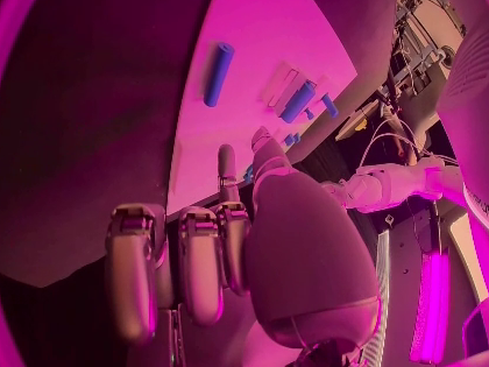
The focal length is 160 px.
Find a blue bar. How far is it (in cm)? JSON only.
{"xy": [224, 55], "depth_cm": 10.1}
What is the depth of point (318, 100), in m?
0.29
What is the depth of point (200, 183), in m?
0.31
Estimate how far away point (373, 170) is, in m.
0.40
